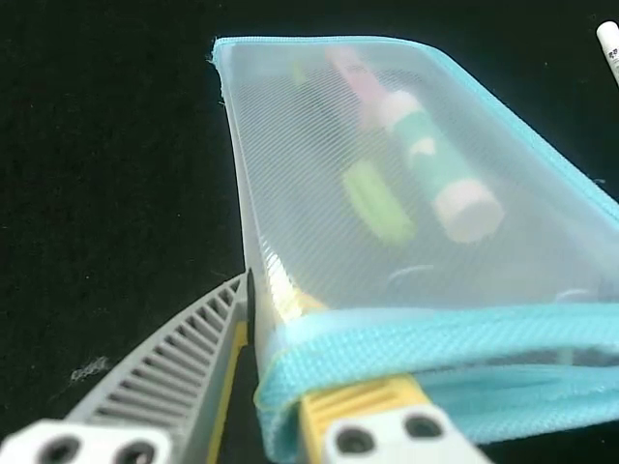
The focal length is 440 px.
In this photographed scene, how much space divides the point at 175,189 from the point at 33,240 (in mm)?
74

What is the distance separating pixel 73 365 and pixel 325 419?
173mm

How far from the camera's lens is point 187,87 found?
0.253 m

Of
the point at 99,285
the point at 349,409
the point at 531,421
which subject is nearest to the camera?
the point at 349,409

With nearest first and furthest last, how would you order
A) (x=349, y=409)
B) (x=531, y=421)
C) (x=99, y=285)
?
(x=349, y=409) → (x=531, y=421) → (x=99, y=285)

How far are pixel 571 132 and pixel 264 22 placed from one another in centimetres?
19.6

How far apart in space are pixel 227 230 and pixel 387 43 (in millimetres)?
154

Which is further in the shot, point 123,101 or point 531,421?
point 123,101

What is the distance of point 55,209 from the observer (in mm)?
228

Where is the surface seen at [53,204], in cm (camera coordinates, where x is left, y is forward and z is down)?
(12.7, 22.9, -1.1)

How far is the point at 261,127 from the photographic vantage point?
233mm

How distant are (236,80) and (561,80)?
0.656 ft

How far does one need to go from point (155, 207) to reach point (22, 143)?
0.266ft

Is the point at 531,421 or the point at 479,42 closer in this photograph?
the point at 531,421

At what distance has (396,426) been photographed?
2.76 inches

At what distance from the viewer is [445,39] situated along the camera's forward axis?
27.9 cm

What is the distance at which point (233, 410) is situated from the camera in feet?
0.671

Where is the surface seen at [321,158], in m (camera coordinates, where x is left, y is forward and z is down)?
(-0.012, 0.227, -0.035)

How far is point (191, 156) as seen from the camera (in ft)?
0.790

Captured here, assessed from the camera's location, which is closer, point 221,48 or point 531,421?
point 531,421

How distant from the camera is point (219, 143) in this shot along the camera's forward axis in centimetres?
24.4

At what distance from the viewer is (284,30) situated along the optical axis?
0.272 metres

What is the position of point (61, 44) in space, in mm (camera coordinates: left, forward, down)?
(138, 257, -105)
